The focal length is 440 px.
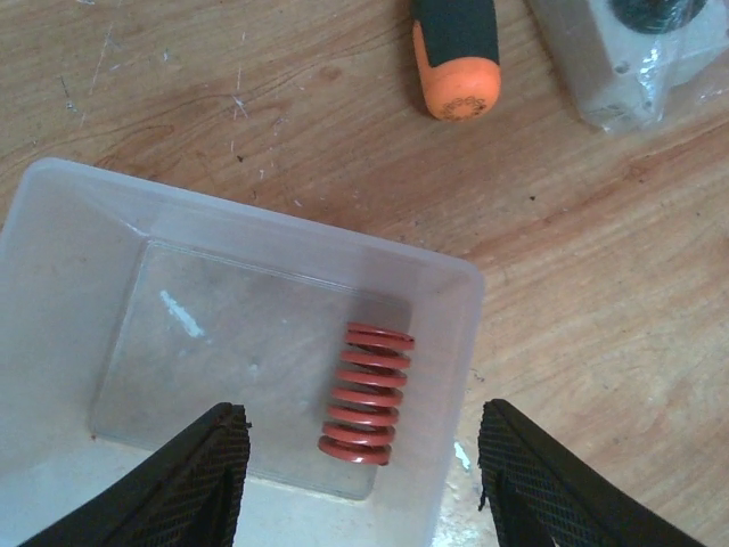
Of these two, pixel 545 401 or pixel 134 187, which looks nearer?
pixel 134 187

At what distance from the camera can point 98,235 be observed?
164mm

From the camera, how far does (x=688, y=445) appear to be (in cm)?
20.4

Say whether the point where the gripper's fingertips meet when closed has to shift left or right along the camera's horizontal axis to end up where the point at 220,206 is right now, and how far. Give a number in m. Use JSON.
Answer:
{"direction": "left", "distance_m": 0.044}

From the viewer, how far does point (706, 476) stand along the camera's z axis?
20.3 centimetres

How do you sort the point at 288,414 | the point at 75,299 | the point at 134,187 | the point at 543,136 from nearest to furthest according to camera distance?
the point at 134,187, the point at 75,299, the point at 288,414, the point at 543,136

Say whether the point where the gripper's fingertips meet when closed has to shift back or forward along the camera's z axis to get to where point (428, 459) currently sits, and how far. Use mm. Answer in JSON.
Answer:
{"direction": "forward", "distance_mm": 38}

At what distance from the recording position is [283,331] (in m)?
0.200

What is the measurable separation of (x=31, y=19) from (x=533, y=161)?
0.836 ft

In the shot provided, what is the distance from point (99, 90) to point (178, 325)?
12.0 centimetres

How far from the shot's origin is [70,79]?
210 millimetres

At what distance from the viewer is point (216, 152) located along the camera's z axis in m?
0.210

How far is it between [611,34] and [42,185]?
0.227m

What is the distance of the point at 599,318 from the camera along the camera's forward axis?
21.0 cm

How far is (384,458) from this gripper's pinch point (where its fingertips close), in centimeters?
8.0

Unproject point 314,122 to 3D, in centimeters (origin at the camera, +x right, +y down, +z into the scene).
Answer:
(-2.2, -7.2, 21.4)

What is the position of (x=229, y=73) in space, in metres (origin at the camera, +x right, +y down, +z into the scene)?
(-0.064, -0.097, 0.215)

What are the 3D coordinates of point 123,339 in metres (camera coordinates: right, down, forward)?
(-0.106, 0.030, 0.196)

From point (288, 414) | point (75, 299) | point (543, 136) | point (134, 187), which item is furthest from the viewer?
point (543, 136)

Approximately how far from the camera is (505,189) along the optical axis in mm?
215

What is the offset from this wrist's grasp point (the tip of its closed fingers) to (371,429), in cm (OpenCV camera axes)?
(0.3, 2.9, 7.7)

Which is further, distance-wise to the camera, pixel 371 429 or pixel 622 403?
pixel 622 403

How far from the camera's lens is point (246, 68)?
0.216 meters

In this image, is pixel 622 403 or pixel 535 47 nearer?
pixel 622 403

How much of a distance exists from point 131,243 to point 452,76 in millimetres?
154

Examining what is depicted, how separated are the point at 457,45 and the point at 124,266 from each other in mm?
170

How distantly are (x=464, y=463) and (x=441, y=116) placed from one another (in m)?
0.157
